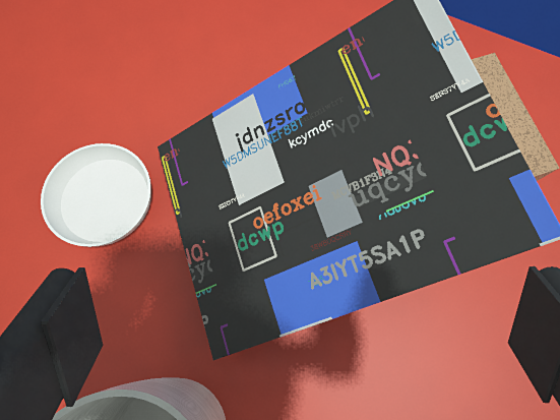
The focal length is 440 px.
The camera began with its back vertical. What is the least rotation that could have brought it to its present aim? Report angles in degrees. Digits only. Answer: 75
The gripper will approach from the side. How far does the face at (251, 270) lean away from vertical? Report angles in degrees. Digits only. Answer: 59
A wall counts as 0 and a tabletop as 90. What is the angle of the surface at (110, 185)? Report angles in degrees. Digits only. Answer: 90
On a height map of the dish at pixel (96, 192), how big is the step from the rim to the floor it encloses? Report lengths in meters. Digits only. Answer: 0.012
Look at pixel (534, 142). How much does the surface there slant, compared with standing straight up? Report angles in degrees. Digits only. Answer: 90
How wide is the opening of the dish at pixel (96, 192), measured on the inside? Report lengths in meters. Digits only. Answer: 0.054
